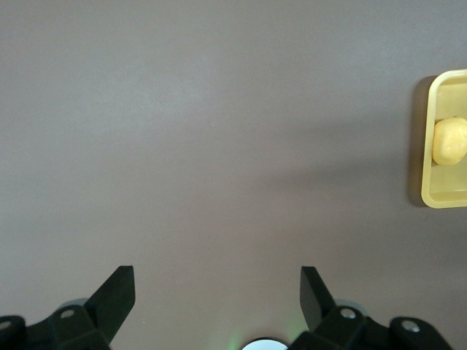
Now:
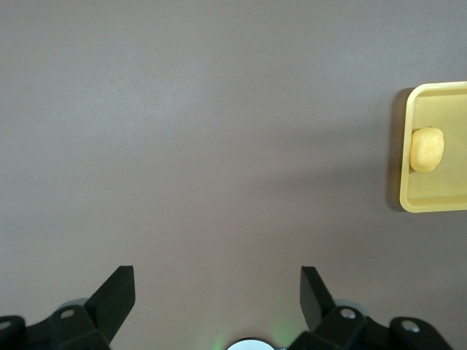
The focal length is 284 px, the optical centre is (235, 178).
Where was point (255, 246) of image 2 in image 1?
[268, 244]
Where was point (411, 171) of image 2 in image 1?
[433, 165]
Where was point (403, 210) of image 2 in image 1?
[425, 205]
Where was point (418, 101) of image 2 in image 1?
[441, 90]
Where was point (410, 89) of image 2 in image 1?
[432, 77]
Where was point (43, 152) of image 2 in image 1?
[53, 152]
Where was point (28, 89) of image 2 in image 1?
[37, 88]
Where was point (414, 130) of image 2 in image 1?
[437, 121]
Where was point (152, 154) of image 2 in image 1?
[162, 151]
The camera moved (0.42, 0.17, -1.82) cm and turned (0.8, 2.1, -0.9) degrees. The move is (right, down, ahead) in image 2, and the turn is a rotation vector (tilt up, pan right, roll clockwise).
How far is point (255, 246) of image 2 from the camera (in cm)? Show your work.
Same point in image 1: (268, 244)
Lens distortion: small
Corrected for the turn = (268, 244) rotated by (-0.8, -2.1, 0.9) degrees = (257, 248)
Disparity in x = 257 - 255 = 2 px, too small to triangulate
Depth ~ 62.9 cm
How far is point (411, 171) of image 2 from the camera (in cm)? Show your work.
Same point in image 1: (433, 165)
Lens distortion: small
Corrected for the turn = (433, 165) rotated by (-0.8, -2.1, 0.9) degrees = (418, 172)
Disparity in x = 418 - 411 = 7 px, too small to triangulate
Depth ~ 59.1 cm
